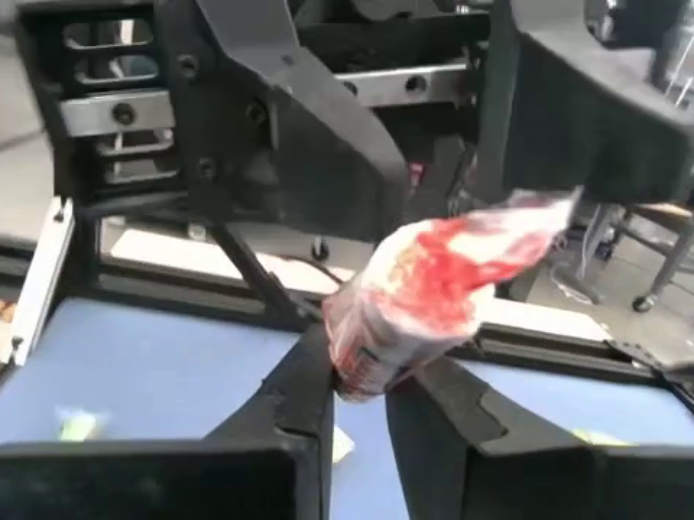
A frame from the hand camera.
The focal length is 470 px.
range delta the surface at 243,340 minus the red-and-white sweet @ 431,295 (centimetres): 41.2
estimated depth of the surface at 506,155 (centimetres): 11.7
depth to the surface at 191,324 (centimetres): 47.6
the surface at 340,409 z distance from camera (centimetres): 42.1
more remote of the surface at 448,88 and the surface at 149,347: surface at 149,347
